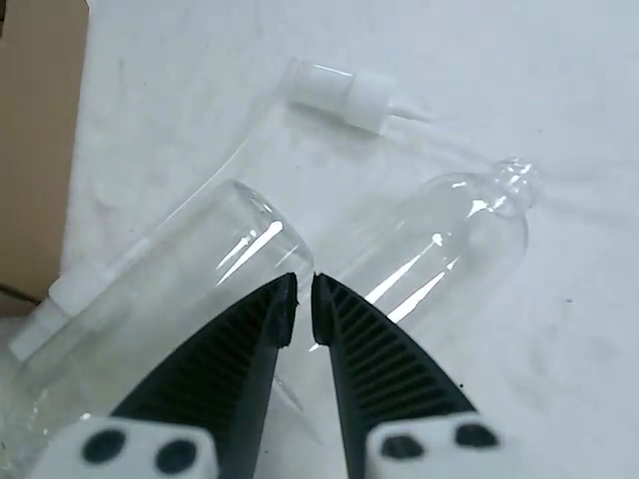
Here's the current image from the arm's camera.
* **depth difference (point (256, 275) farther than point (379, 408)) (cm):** 10.8
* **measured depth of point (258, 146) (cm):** 22.5
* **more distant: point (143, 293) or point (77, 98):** point (77, 98)
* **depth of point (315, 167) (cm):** 22.1
